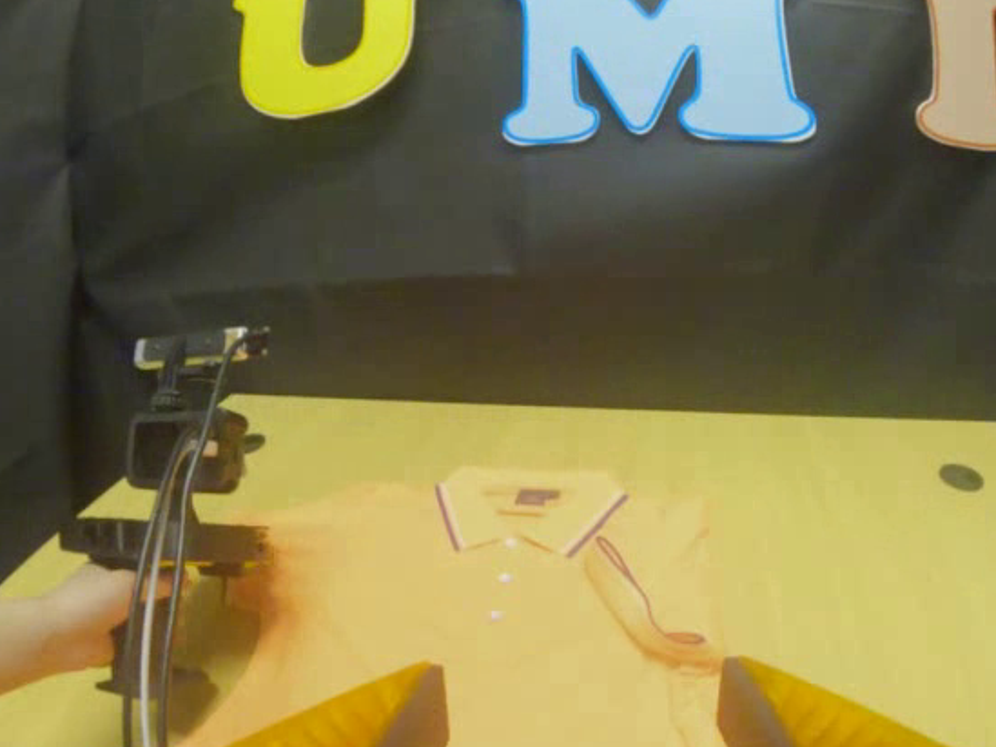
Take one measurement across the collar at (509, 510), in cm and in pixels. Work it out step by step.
Physical size: about 15.5 cm
Edge pixels: (440, 507), (611, 515)
Size in the image = sqrt((611 - 440)^2 + (515 - 507)^2) = 171 px
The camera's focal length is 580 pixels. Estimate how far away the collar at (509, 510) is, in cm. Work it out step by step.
Depth = focal length * physical size / size in the image = 580 * 15.5 / 171 = 52.6 cm
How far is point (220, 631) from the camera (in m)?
0.353
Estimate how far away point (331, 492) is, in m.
0.540
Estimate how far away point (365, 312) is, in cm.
69.1
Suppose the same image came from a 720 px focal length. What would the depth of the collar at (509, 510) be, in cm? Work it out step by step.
Depth = focal length * physical size / size in the image = 720 * 15.5 / 171 = 65.3 cm
